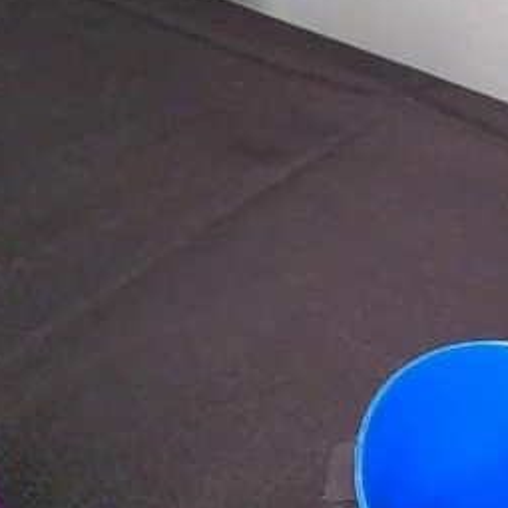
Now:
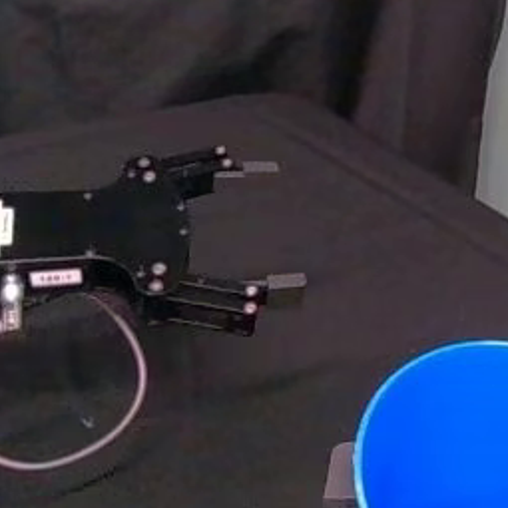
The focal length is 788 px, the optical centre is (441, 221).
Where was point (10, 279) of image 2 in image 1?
out of view
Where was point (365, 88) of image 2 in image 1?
out of view
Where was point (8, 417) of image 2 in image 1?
out of view
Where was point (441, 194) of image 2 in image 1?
out of view
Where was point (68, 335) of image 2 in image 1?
out of view
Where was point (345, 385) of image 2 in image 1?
out of view
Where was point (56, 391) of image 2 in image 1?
out of view
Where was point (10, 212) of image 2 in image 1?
out of view
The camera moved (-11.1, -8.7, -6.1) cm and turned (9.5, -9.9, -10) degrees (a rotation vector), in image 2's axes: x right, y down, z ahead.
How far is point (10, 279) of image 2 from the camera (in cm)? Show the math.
Match in image 1: out of view, so can't triangulate
Estimated depth ≈ 33.8 cm
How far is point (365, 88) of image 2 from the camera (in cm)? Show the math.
Match in image 1: out of view, so can't triangulate
Estimated depth ≈ 91.9 cm
